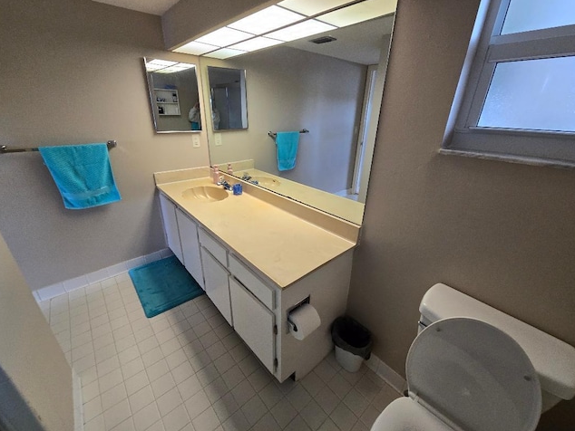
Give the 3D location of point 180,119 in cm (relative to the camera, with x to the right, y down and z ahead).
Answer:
(-101, -91, 220)

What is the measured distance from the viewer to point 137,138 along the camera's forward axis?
2.06 m

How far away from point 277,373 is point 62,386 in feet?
3.54

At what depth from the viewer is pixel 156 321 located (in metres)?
1.83

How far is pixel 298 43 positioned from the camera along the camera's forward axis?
5.01 feet

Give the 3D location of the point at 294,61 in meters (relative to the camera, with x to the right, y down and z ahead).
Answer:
(0.05, -1.09, 1.64)

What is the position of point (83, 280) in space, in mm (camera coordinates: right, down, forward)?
(-1886, 602, 2162)

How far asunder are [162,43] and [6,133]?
4.21ft

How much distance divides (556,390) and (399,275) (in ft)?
1.98

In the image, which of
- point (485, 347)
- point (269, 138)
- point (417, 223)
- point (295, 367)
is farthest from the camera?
point (269, 138)

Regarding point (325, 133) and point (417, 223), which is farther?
point (325, 133)

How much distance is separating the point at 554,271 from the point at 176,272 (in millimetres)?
2587

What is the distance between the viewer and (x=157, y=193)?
2327 millimetres

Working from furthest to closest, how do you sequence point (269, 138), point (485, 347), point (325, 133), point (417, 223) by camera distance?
point (269, 138) > point (325, 133) > point (417, 223) > point (485, 347)

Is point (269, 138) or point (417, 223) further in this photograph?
point (269, 138)

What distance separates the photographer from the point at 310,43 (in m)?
1.48

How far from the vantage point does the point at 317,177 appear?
168 cm

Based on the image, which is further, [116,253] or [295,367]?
[116,253]

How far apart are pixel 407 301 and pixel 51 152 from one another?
100 inches

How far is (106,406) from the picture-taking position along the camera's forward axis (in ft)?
4.27

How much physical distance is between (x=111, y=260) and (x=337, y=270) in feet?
7.26

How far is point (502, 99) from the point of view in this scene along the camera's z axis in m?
0.86

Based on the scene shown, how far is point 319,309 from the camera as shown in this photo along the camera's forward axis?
4.34 feet
